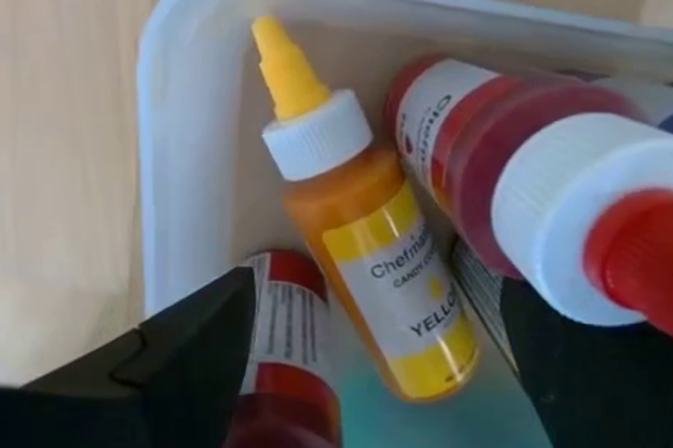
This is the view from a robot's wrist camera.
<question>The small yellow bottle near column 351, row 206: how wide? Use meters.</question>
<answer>Just about 0.031 m.</answer>
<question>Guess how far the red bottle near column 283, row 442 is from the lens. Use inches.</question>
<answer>It's 3.7 in away.</answer>
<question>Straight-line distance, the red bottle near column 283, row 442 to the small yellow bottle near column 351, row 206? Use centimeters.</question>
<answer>Somewhere around 5.6 cm.</answer>
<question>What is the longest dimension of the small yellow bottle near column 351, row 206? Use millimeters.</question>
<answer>close to 115 mm</answer>
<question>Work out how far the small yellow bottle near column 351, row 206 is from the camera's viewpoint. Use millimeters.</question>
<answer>I'd say 122 mm.</answer>
